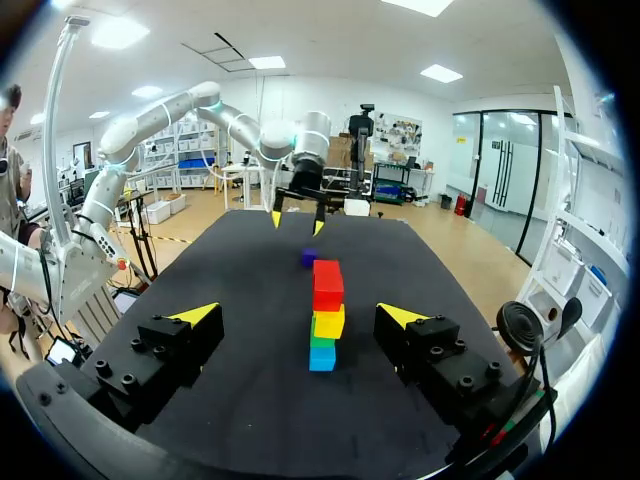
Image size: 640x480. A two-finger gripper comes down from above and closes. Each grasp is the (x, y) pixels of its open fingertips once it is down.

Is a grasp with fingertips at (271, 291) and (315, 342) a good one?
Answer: No

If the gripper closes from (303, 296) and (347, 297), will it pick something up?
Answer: Yes

